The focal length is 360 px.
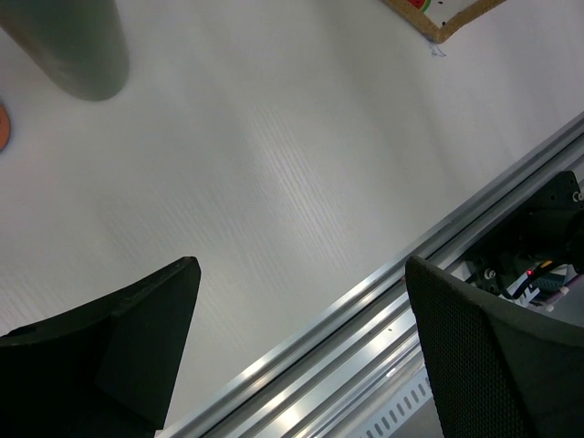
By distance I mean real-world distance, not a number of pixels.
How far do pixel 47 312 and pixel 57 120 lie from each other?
142mm

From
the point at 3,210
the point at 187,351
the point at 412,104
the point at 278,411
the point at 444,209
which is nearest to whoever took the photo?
the point at 3,210

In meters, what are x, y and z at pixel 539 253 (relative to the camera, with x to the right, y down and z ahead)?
(0.274, 0.038, 0.397)

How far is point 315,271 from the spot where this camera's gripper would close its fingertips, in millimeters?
194

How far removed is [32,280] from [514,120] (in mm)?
508

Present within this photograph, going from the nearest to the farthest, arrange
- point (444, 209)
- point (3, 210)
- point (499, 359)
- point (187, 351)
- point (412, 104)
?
point (499, 359)
point (3, 210)
point (187, 351)
point (412, 104)
point (444, 209)

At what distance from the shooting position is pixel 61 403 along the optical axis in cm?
7.0

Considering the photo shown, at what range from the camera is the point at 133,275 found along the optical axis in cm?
28.3

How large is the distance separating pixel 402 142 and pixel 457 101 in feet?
0.285

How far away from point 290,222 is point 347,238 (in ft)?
0.202

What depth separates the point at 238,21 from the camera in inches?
11.77

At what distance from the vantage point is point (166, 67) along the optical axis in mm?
282

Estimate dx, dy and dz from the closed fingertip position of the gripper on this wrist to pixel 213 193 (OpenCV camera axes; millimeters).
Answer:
(-71, -41, 152)

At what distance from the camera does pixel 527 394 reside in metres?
0.066

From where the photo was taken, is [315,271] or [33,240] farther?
[315,271]

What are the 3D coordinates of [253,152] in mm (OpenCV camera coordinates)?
(-38, -58, 311)

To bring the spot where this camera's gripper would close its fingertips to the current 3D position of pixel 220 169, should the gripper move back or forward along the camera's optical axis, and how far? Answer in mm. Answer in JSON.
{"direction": "forward", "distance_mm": 152}

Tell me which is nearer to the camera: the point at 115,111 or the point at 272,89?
the point at 115,111

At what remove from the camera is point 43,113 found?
0.254 m

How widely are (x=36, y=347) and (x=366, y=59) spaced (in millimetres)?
352

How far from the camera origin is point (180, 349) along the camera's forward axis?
0.129m

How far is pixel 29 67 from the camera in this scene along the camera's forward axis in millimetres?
249

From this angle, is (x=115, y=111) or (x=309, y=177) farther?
(x=309, y=177)

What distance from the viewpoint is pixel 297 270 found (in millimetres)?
333

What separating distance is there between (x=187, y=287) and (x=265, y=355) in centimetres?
21.6

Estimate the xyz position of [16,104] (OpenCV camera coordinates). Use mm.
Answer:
(-197, -81, 248)

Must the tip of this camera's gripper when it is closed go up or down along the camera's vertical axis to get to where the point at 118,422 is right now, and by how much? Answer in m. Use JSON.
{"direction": "down", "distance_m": 0.032}
